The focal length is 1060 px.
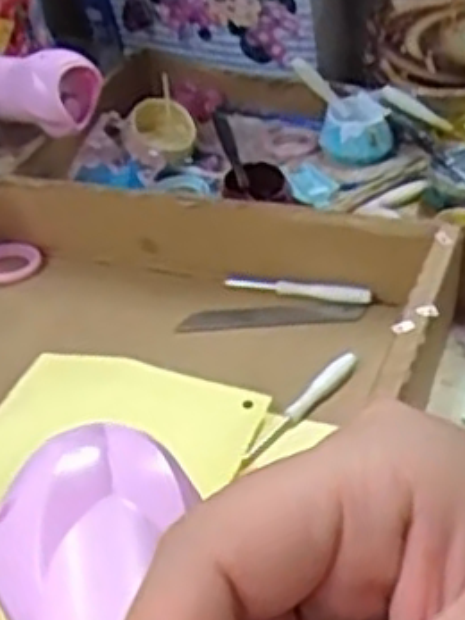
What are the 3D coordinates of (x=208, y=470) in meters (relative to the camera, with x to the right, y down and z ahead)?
(-0.010, 0.069, 0.460)

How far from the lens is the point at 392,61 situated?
0.687 meters

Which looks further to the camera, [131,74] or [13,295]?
[131,74]

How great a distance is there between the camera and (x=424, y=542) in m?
0.167

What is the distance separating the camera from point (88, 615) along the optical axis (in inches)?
8.17

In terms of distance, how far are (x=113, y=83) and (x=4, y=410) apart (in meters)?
0.287

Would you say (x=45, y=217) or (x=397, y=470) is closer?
(x=397, y=470)

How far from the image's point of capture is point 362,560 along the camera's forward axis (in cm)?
16.7

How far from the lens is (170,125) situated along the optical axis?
69.7cm

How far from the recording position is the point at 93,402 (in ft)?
1.631

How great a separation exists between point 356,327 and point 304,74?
21.3 cm

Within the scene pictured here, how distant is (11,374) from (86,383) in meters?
0.049

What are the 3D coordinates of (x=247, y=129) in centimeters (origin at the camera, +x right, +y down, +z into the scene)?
(1.1, -12.5, 72.8)

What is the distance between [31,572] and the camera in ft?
0.726

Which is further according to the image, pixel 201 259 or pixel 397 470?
pixel 201 259

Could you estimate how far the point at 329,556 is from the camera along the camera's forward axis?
165 mm

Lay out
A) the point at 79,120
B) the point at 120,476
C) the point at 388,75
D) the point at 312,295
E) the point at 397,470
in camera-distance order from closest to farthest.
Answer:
the point at 397,470 → the point at 120,476 → the point at 312,295 → the point at 79,120 → the point at 388,75

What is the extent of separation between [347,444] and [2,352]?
393mm

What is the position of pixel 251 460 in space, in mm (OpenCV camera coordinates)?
(8, 66, 466)

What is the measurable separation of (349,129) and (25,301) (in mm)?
236

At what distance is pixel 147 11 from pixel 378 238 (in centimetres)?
28.0

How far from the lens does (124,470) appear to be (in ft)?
0.812

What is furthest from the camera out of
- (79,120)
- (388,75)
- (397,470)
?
(388,75)
